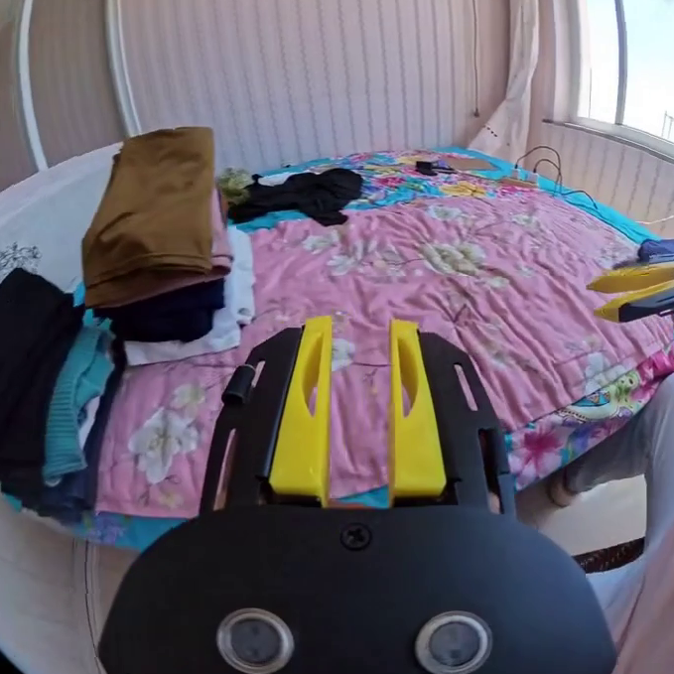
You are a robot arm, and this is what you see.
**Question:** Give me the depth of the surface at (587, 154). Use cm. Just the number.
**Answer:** 107.1

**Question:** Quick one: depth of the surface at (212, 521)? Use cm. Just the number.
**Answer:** 5.2

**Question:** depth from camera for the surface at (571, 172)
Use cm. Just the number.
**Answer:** 125.3

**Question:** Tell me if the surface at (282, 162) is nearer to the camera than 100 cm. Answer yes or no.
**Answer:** No

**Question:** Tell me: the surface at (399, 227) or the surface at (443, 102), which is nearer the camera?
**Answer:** surface at (399, 227)

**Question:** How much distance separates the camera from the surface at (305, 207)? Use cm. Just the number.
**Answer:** 94.3

